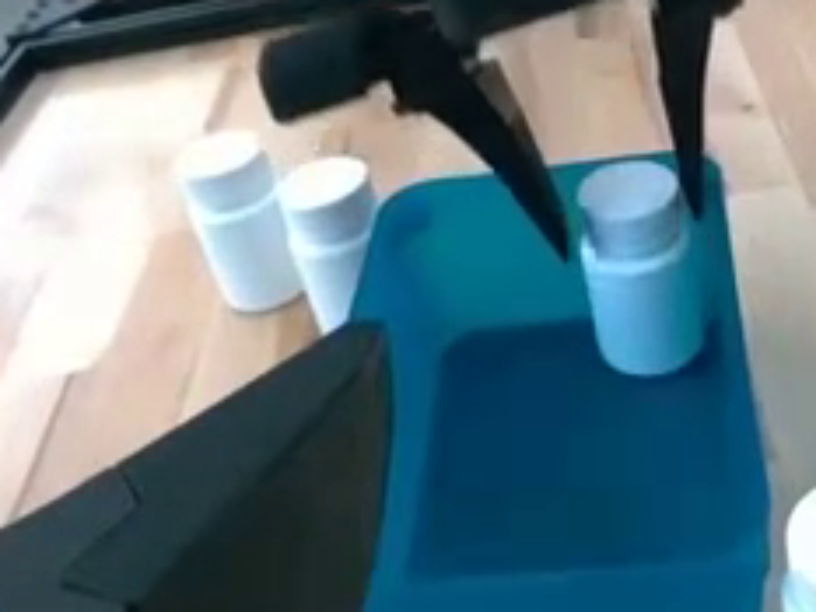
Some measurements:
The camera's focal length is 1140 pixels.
What gripper opening do I need for the cap near (625, 197)? -> 3.3 centimeters
i need the depth for the cap near (625, 197) -> 37.4 centimeters
